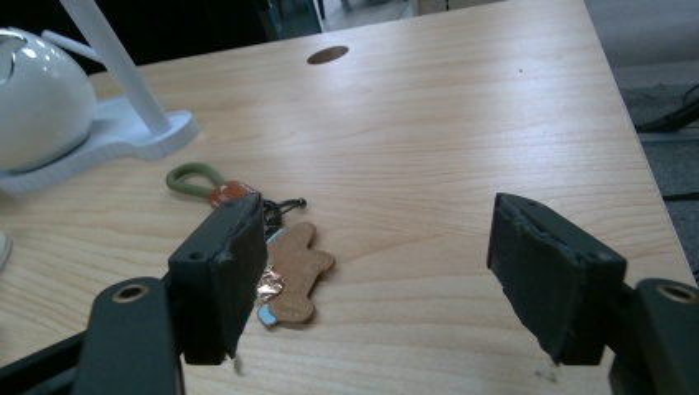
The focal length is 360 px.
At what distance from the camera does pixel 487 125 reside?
22.3 centimetres

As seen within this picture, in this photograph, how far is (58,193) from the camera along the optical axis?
31.2 cm

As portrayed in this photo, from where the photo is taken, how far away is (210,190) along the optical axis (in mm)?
238

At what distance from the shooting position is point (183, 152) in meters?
0.308

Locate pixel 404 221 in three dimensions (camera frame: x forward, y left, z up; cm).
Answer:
(18.0, -2.8, -1.2)

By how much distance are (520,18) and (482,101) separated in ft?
0.518

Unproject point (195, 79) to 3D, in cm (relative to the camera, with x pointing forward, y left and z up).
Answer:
(46.8, 20.1, 15.4)

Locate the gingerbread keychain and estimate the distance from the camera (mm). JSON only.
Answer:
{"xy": [290, 272], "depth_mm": 168}

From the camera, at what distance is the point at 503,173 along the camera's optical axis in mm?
188

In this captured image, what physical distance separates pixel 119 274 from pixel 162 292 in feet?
0.579

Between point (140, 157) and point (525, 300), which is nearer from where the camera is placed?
point (525, 300)

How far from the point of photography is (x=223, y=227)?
0.081m

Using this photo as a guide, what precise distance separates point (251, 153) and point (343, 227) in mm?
123

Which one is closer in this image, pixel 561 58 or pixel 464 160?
pixel 464 160

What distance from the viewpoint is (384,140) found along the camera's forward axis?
24.0 cm

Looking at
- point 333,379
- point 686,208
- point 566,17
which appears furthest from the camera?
point 686,208

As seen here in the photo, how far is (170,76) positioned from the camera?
1.676ft

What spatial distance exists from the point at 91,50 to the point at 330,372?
0.309m
